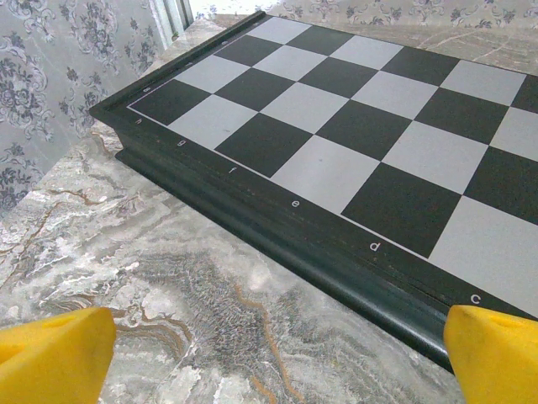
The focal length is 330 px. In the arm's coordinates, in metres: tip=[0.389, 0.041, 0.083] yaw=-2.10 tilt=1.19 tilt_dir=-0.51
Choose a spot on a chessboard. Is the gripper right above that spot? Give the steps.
Chessboard: at (353, 126)
Spot straight below the gripper: (286, 386)
Gap right in the picture ≈ 0.041 m
Gap up in the picture ≈ 0.119 m
Picture right, in the arm's axes = (cos(yaw), sin(yaw)) = (cos(-2.10), sin(-2.10)) = (-0.505, -0.863)
Picture up, in the arm's axes = (-sin(yaw), cos(yaw)) = (0.863, -0.505)
Move = gap right × picture right + gap up × picture up = 0.041 × (-0.505, -0.863) + 0.119 × (0.863, -0.505) = (0.082, -0.095) m
Goal = tip + move = (0.389, 0.041) + (0.082, -0.095) = (0.471, -0.054) m
Distance to move = √(0.082² + (-0.095)²) = 0.125 m
Lined up (within 0.02 m)? 0.125 ≥ 0.02, so no
